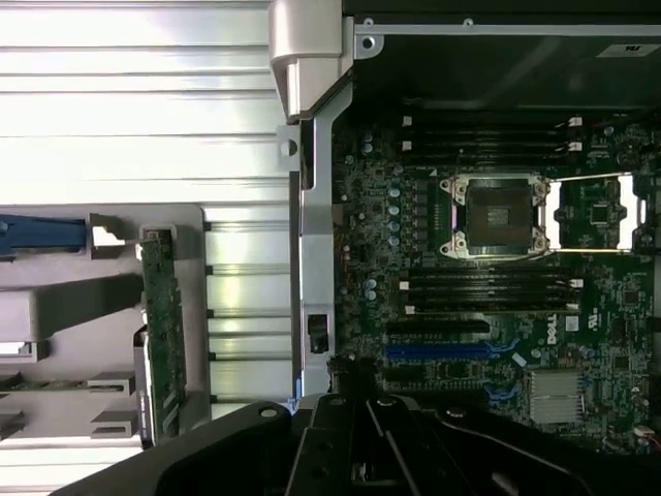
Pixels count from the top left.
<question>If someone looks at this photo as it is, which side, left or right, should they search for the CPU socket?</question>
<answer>Right</answer>
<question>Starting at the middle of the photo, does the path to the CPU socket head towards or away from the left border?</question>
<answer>Away from</answer>
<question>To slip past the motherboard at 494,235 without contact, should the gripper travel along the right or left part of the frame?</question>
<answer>Left</answer>
